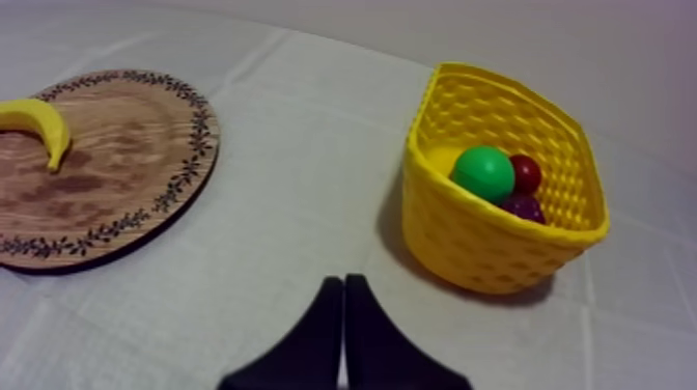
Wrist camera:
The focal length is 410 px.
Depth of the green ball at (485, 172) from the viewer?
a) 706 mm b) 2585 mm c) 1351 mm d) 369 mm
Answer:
d
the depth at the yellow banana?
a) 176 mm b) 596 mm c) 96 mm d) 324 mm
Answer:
d
